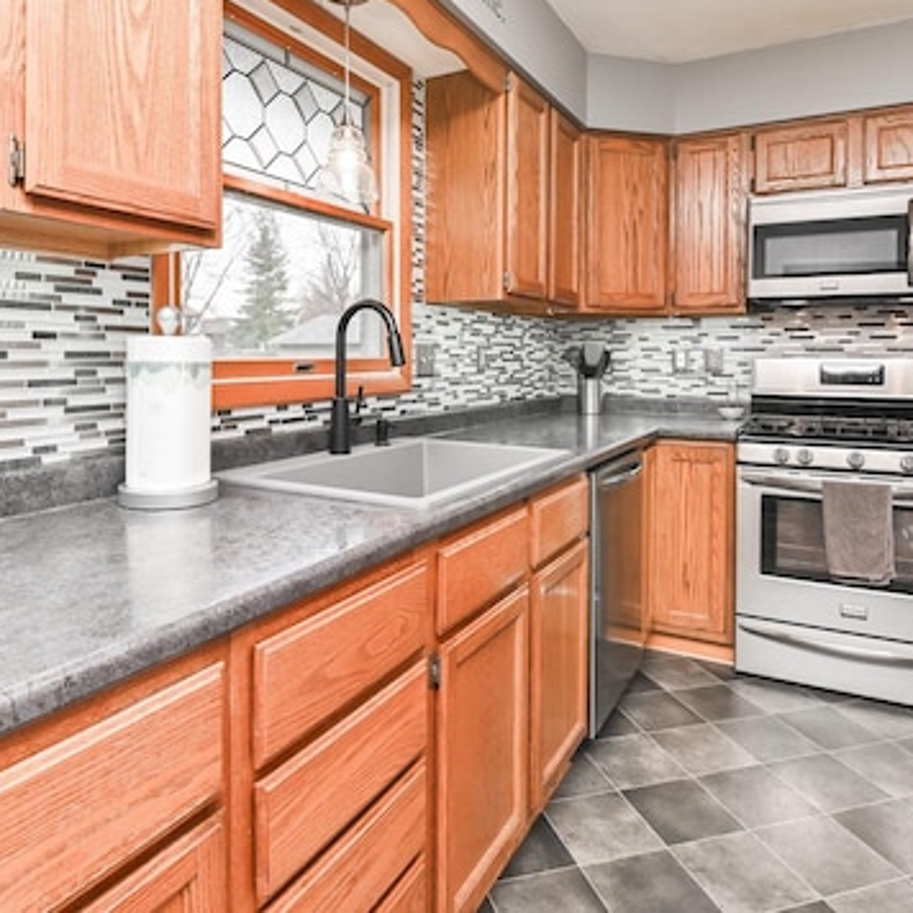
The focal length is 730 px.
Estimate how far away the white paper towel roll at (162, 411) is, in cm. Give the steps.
Edges: (168, 335), (167, 509)
Physical size ≈ 31.9 cm
Size in pixels = √((168 − 167)² + (509 − 335)²) = 174 px
Distance = focal length × physical size ÷ size in pixels = 730 × 31.9 ÷ 174 = 133.8 cm
